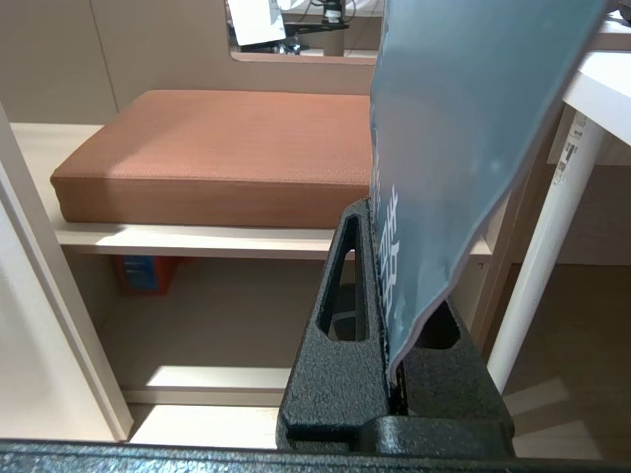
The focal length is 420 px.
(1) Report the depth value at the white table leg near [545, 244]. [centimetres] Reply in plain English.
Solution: Roughly 52.9 centimeters from the viewpoint.
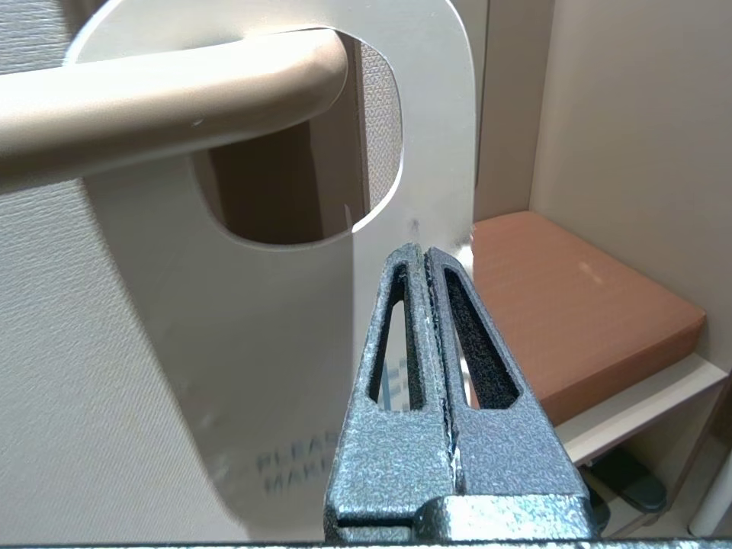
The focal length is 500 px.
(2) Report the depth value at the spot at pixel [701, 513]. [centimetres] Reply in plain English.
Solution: Roughly 91.8 centimeters from the viewpoint.
